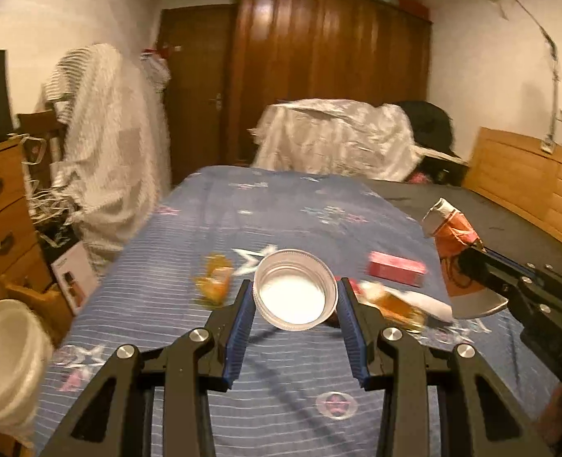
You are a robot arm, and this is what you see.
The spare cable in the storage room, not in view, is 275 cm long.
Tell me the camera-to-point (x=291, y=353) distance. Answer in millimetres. 305mm.
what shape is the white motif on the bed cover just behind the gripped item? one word Star
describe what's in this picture A two-fingered gripper holds a round white object over a bed with a few small items on it, while another black arm at the right holds an orange and white packet in a bedroom.
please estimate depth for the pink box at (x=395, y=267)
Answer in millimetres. 486mm.
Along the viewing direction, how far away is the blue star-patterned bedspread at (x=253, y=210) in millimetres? 760mm.
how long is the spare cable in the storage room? The spare cable is 275 cm long.
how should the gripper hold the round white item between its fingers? Keep a steady, moderate squeeze on opposite sides of the rim so it doesn't slip or deform.
